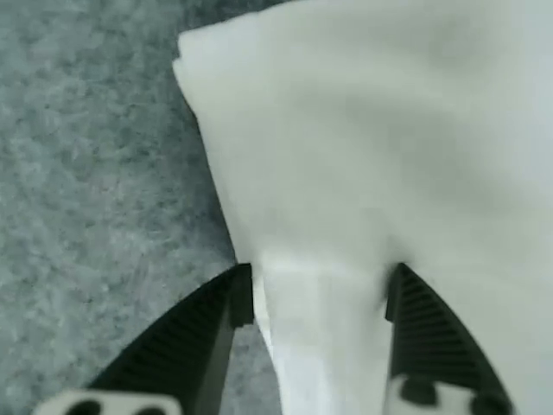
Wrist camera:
Can you tell how far the white shirt at [371, 156] is from the camera?
I'd estimate 4.5 inches.
camera to pixel [416, 95] distance pls
I'd estimate 4.3 inches.
What's the camera's distance to pixel [440, 315]?
Its depth is about 3.9 inches.
distance from camera to pixel [181, 135]?
Its depth is about 4.4 inches.
What is the depth value of pixel [318, 138]?
Pixel [318, 138] sits about 4.5 inches away.
